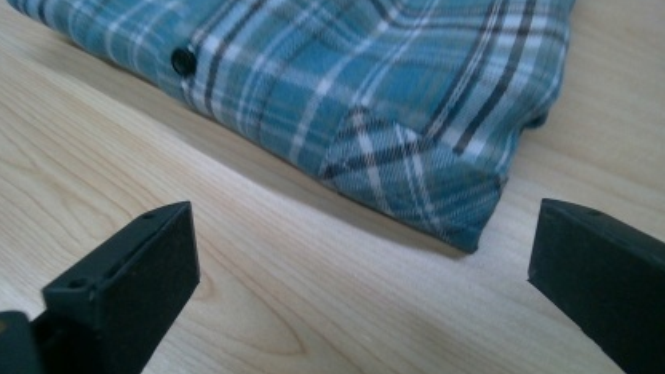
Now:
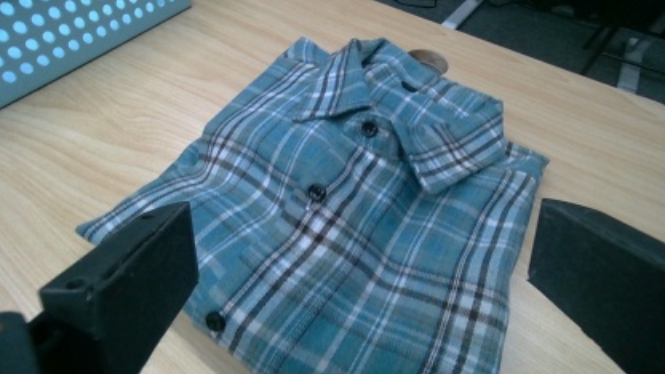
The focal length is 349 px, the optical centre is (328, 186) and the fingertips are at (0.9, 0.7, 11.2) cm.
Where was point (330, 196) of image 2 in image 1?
out of view
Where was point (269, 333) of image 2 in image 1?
[251, 56]
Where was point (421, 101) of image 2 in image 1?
out of view
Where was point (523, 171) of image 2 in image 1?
out of view
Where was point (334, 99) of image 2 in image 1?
out of view
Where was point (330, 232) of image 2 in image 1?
out of view
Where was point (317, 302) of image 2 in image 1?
[313, 26]
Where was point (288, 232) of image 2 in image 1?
out of view
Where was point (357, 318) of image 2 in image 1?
[366, 48]
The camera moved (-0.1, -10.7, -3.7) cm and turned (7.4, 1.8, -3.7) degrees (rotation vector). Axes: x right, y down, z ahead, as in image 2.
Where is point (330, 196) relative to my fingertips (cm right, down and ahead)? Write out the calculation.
Same point in image 1: out of view, so can't triangulate
Estimated depth: about 20.8 cm
Right of the camera = (x - centre x) * depth / focal length = (330 - 328) * 20.8 / 349 = 0.1 cm
Down from the camera = (y - centre y) * depth / focal length = (196 - 186) * 20.8 / 349 = 0.6 cm
Offset = (right, down, depth) - fingertips = (0.1, 0.6, 20.8) - (0.9, 0.7, 11.2) = (-0.8, -0.1, 9.6) cm
Between the fingers? no
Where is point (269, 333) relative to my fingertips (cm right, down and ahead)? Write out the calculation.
Same point in image 1: (251, 56)
Lens distortion: small
Without the rotation = (251, 56) rotated by (-7.4, -1.8, 3.7) degrees = (250, 100)
Disparity in y = 100 - 333 = -233 px
Pixels from centre = 100 - 186 = -86 px
Depth = (focal length * move down - pixels from centre * move ahead) / disparity = (349 * (-10.7) - (-86) * (-3.7)) / (-233) = (-3734.3 - 318.2) / (-233) = -4052.5 / (-233) = 17.4 cm
Right of the camera = (x - centre x) * depth / focal length = (269 - 328) * 17.4 / 349 = -2.9 cm
Down from the camera = (y - centre y) * depth / focal length = (333 - 186) * 17.4 / 349 = 7.3 cm
Offset = (right, down, depth) - fingertips = (-2.9, 7.3, 17.4) - (0.9, 0.7, 11.2) = (-3.8, 6.6, 6.2) cm
Between the fingers? no
